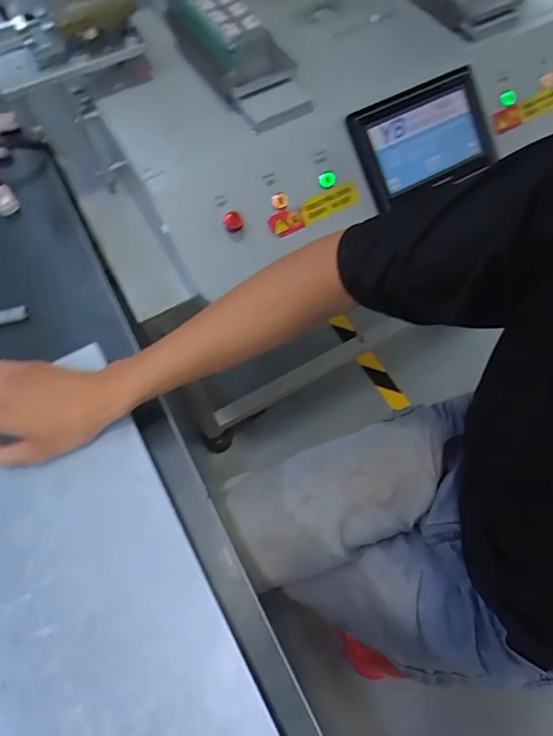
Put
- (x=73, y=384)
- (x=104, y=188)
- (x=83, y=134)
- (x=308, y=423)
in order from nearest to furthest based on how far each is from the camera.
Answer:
(x=73, y=384)
(x=83, y=134)
(x=104, y=188)
(x=308, y=423)

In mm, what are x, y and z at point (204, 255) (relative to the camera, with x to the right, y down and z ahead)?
(-92, -145, 592)

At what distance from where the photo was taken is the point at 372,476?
52.4cm

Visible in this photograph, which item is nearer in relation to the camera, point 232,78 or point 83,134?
point 232,78

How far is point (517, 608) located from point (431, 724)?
27.18 inches

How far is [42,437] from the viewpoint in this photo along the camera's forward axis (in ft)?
1.308

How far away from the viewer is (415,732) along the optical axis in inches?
38.57

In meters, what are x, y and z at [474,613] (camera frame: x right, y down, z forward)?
(0.207, 0.256, 0.480)

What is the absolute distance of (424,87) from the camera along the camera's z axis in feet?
2.050

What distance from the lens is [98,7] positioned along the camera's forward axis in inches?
21.38

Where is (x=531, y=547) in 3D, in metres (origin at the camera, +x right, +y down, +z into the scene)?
(0.297, 0.210, 0.536)

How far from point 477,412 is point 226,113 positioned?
19.39 inches

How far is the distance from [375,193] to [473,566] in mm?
492

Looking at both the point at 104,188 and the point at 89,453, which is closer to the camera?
the point at 89,453

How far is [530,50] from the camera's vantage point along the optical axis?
27.28 inches

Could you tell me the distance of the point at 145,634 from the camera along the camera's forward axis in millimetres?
361

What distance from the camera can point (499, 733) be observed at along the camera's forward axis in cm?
97.5

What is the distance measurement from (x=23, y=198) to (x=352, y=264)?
0.532m

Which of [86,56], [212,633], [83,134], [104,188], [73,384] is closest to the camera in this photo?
[212,633]

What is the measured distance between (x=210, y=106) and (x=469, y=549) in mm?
650

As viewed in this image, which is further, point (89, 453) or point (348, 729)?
point (348, 729)

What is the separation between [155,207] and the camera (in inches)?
21.97

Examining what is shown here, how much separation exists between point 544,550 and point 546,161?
1.437ft
